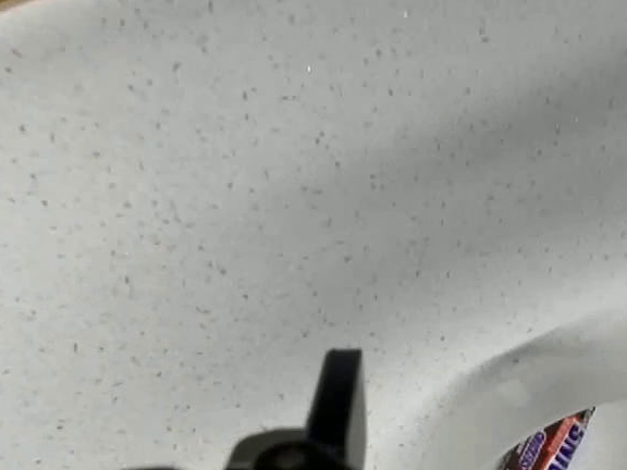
Seen from the camera, point [393, 393] lies at a depth of 422 mm.
Seen from the camera, point [145, 186] lies at a depth of 350 mm.
Seen from the camera, point [378, 238] lies at a depth of 384 mm.
Seen from the camera, point [509, 94] lies at a depth of 367 mm.
